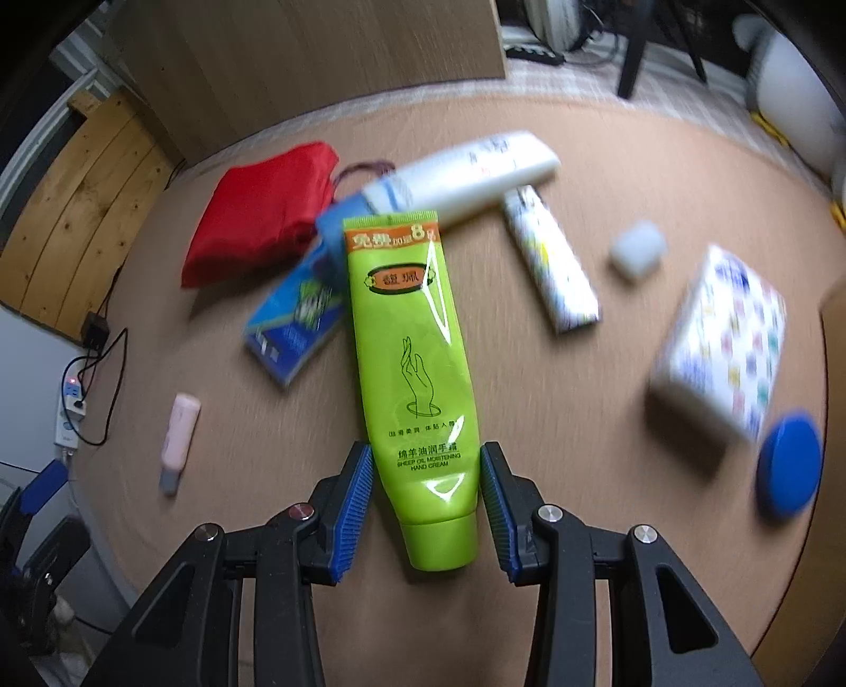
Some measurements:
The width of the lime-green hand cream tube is 4.2 cm.
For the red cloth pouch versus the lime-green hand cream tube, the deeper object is the red cloth pouch.
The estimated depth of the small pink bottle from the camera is 17.4 cm.
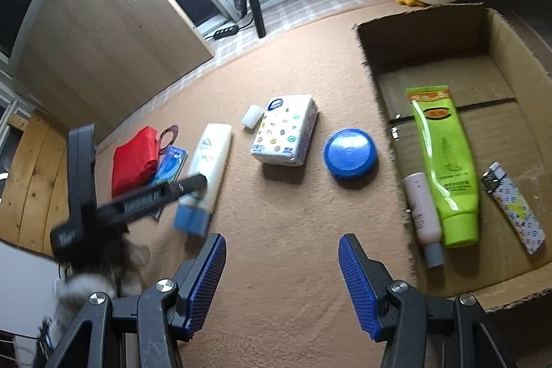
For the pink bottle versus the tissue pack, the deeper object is the tissue pack.
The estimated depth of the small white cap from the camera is 29.6 cm.
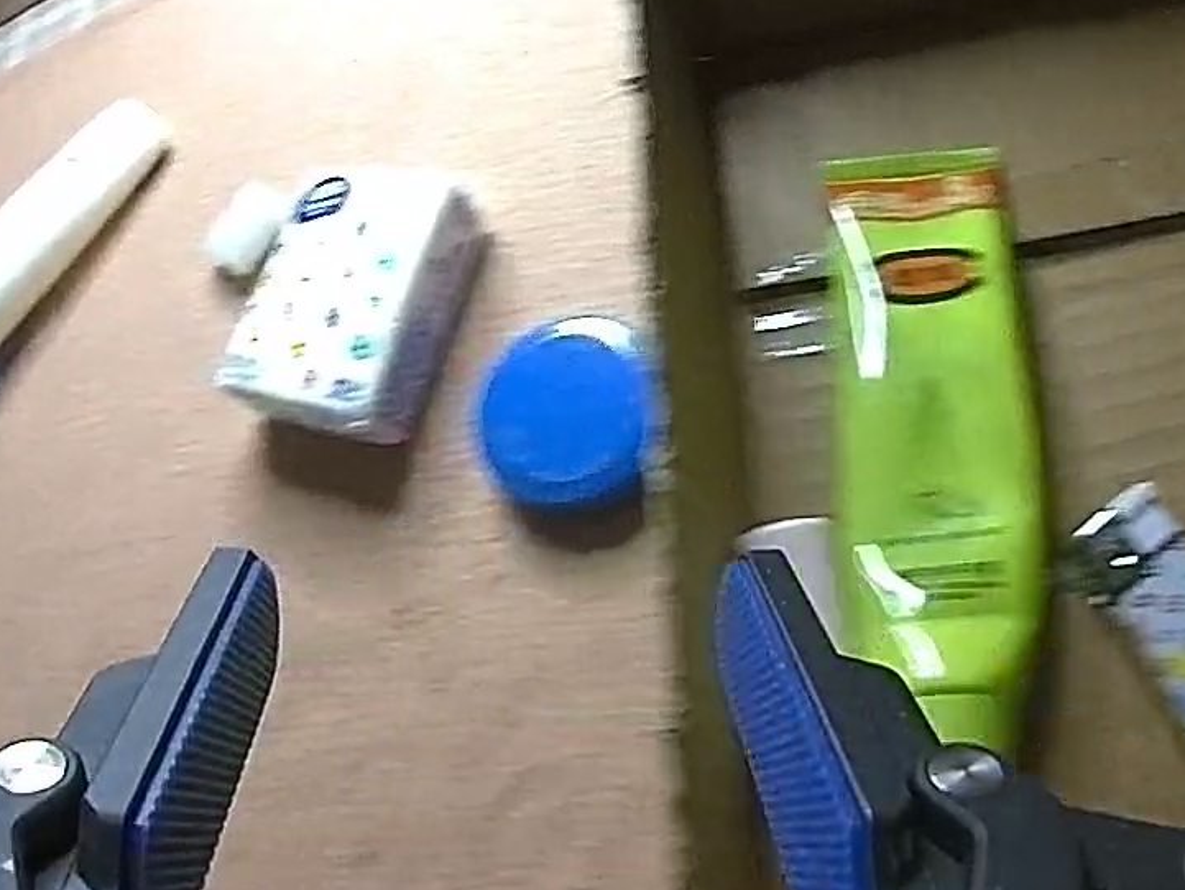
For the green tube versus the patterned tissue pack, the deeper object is the patterned tissue pack.
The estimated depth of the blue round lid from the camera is 24.9 cm.
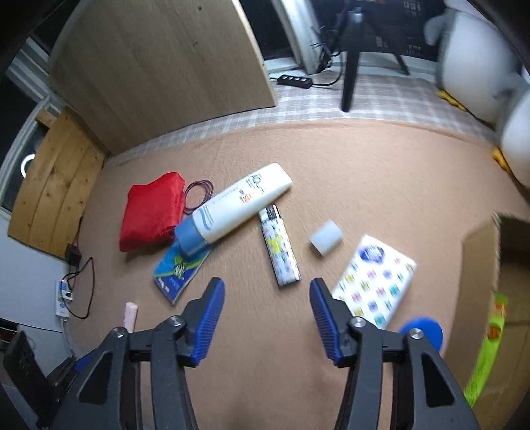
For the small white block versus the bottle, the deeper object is the bottle.
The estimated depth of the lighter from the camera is 19.9 cm.
